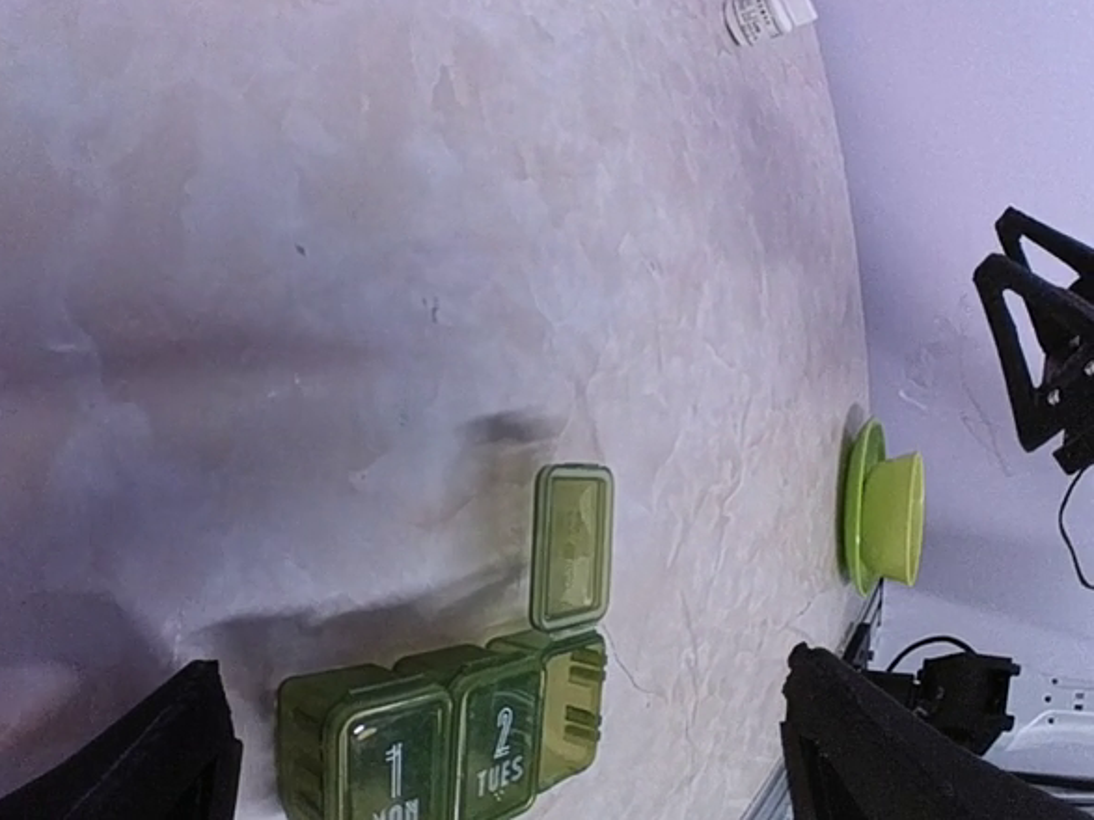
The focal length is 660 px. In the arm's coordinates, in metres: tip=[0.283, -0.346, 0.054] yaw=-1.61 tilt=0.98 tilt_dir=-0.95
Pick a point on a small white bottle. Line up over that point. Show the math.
Small white bottle: pixel (765, 13)
Spot straight below the gripper: (331, 636)
Gap right in the image ≈ 0.247 m
Gap up in the image ≈ 0.266 m
Image right, in the arm's axes = (cos(yaw), sin(yaw)) = (cos(-1.61), sin(-1.61)) = (-0.039, -0.999)
Image up, in the arm's axes = (-sin(yaw), cos(yaw)) = (0.999, -0.039)
Move = gap right · image right + gap up · image up = 0.247 · (-0.039, -0.999) + 0.266 · (0.999, -0.039) = (0.256, -0.257) m
Target = tip + move = (0.283, -0.346) + (0.256, -0.257) = (0.539, -0.603) m
Length of the move = √(0.256² + (-0.257)²) = 0.363 m
Already lined up (within 0.02 m)? 0.363 ≥ 0.02, so no
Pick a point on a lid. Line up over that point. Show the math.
Lid: pixel (574, 494)
Spot straight below the gripper: (331, 636)
Gap right in the image ≈ 0.057 m
Gap up in the image ≈ 0.026 m
Image right, in the arm's axes = (cos(yaw), sin(yaw)) = (cos(-1.61), sin(-1.61)) = (-0.039, -0.999)
Image up, in the arm's axes = (-sin(yaw), cos(yaw)) = (0.999, -0.039)
Move = gap right · image right + gap up · image up = 0.057 · (-0.039, -0.999) + 0.026 · (0.999, -0.039) = (0.024, -0.058) m
Target = tip + move = (0.283, -0.346) + (0.024, -0.058) = (0.307, -0.404) m
Length of the move = √(0.024² + (-0.058)²) = 0.063 m
Already lined up (within 0.02 m)? 0.063 ≥ 0.02, so no
